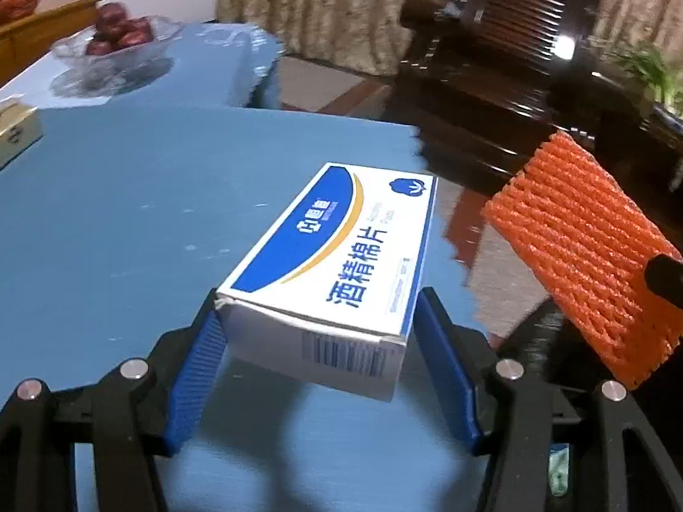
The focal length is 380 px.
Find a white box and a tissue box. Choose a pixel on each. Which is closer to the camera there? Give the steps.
White box: pixel (318, 304), depth ≈ 10.0 cm
Tissue box: pixel (6, 129), depth ≈ 38.4 cm
Compare the depths: 10.0 < 38.4
Answer: white box
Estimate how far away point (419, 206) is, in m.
0.141
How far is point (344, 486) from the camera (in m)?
0.197
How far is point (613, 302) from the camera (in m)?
0.136
